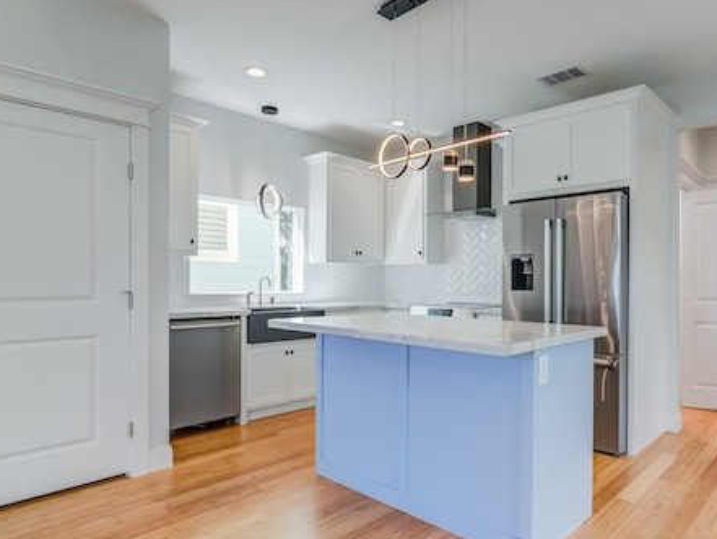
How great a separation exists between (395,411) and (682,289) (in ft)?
12.0

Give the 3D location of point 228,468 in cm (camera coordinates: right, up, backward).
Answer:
(-80, -124, -317)

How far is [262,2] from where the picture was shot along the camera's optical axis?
2960 millimetres

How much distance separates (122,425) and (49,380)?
480mm

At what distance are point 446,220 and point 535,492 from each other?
12.4 feet

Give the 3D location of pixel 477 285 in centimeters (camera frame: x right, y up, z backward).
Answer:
(124, -17, -518)

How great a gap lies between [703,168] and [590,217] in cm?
286

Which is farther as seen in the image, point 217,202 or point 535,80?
point 217,202

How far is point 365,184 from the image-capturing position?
5.44 meters

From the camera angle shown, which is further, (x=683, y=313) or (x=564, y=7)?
(x=683, y=313)

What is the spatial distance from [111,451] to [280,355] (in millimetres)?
1663

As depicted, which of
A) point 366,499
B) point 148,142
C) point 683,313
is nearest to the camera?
point 366,499

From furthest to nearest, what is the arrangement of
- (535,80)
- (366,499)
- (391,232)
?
(391,232)
(535,80)
(366,499)

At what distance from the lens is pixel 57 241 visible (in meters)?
2.85

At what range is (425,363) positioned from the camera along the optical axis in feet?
8.02

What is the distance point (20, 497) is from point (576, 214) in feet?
12.2

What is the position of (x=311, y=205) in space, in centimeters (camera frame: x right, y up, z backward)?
(-47, 65, -535)

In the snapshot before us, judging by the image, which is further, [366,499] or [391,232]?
[391,232]

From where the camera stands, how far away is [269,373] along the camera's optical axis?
14.3 feet

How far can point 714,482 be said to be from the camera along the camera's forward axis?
108 inches

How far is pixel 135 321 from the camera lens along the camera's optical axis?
309cm

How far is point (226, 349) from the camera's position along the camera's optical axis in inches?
162

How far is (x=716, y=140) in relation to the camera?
5.17 metres
